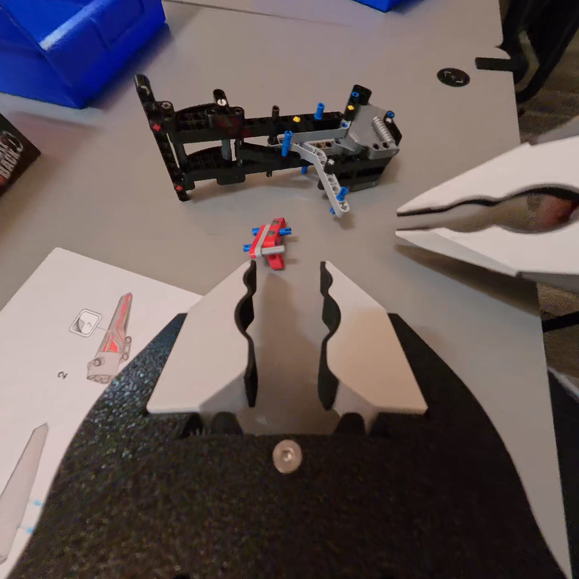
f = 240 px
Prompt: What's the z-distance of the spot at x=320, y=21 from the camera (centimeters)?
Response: 32.0 centimeters

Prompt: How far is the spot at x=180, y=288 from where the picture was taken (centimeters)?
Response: 17.2 centimeters

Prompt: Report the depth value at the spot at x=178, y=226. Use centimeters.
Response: 19.2 centimeters

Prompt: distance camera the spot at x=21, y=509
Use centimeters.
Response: 12.3 centimeters

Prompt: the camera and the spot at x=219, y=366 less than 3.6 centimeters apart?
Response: No

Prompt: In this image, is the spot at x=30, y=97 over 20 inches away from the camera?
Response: No

